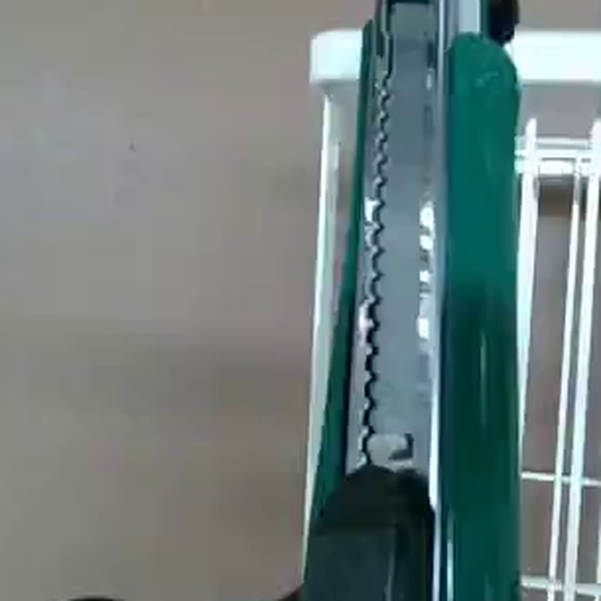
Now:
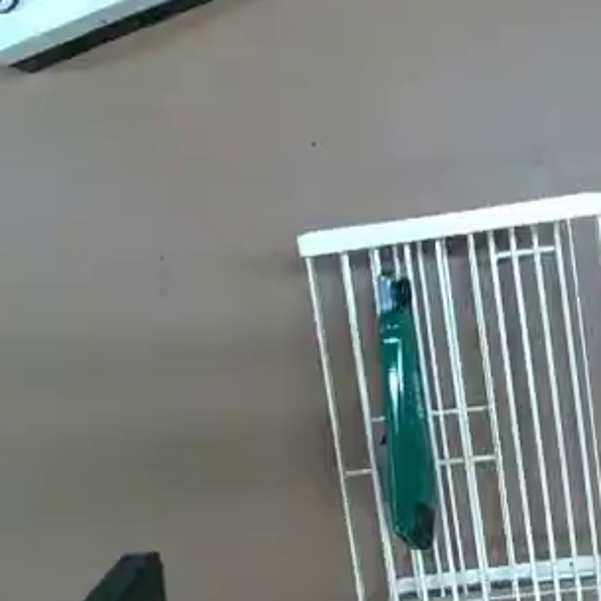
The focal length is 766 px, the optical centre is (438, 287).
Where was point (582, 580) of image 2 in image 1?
out of view
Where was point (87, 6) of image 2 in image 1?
out of view
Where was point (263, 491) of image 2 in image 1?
[205, 540]
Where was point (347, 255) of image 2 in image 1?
hidden
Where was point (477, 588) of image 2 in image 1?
out of view
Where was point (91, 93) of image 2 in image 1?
out of view
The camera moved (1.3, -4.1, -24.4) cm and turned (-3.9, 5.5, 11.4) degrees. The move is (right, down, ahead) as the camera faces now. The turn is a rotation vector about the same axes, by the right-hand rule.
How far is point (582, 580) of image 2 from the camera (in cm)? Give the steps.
In image 1: out of view, so can't triangulate
Estimated depth ≈ 63.0 cm
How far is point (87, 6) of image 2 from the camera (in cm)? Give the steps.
In image 1: out of view, so can't triangulate
Estimated depth ≈ 53.6 cm
